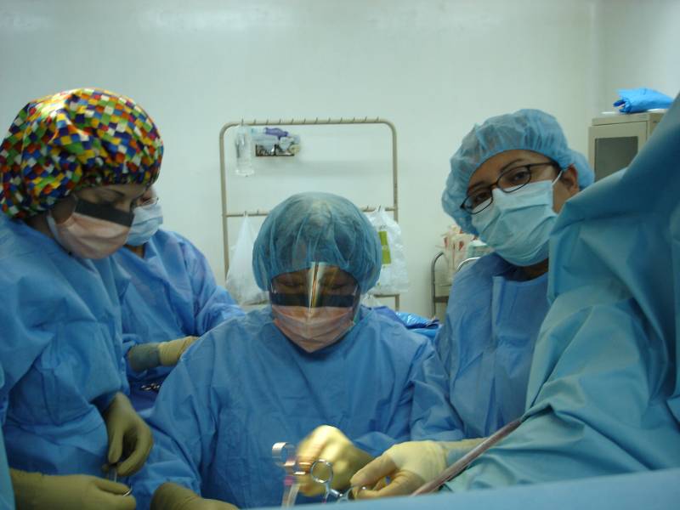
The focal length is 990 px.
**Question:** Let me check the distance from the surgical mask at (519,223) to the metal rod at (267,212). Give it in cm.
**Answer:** About 150.4 cm, straight-line.

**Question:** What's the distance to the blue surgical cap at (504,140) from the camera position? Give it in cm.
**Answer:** Somewhere near 142.0 cm.

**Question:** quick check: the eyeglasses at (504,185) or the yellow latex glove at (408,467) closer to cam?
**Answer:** the yellow latex glove

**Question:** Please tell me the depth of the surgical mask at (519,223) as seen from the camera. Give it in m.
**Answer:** Somewhere near 1.400 m.

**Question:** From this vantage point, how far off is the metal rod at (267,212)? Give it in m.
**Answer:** It's 2.829 m away.

